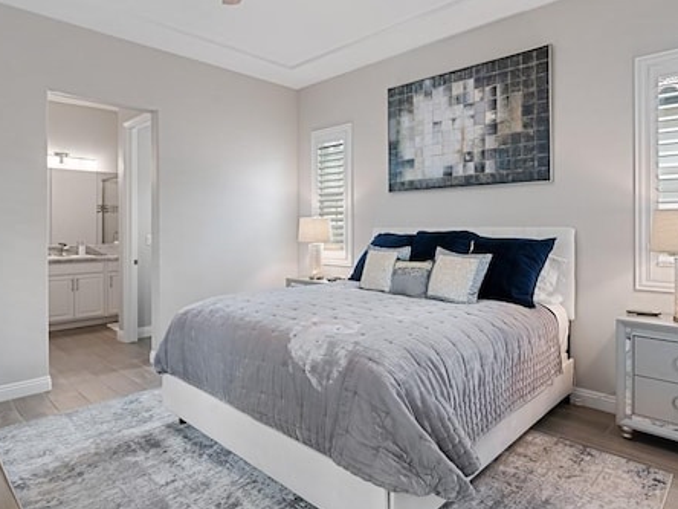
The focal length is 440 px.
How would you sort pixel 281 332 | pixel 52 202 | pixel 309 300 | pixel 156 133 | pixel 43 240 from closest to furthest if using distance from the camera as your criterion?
pixel 281 332
pixel 309 300
pixel 43 240
pixel 156 133
pixel 52 202

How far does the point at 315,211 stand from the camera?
5.34 meters

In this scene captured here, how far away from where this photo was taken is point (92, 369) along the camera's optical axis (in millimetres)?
4176

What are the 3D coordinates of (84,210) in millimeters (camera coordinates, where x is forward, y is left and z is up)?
(6215, 3536, 631)

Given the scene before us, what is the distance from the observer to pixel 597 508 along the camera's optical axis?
6.81ft

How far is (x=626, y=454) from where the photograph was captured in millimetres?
2558

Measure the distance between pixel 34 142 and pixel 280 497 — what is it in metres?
3.23

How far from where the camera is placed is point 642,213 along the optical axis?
2.91 meters

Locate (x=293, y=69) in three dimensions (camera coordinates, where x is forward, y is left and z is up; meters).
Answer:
(4.76, 0.49, 2.03)

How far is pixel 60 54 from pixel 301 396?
3.49 m

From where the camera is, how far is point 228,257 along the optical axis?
484cm

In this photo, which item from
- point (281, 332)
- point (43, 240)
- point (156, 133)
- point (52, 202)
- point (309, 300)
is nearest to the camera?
point (281, 332)

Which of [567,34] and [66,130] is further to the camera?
[66,130]

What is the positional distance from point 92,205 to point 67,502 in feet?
16.4

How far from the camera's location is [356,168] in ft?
15.8

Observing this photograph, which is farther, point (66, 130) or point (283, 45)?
point (66, 130)

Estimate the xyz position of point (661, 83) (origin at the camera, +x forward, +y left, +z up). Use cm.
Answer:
(280, -211, 112)

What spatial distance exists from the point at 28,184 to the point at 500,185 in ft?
12.4

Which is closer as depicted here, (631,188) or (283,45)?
(631,188)

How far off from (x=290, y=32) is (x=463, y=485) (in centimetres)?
371

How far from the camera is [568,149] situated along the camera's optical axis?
3255 mm

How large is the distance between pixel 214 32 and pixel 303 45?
0.82 metres

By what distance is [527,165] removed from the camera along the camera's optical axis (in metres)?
3.45
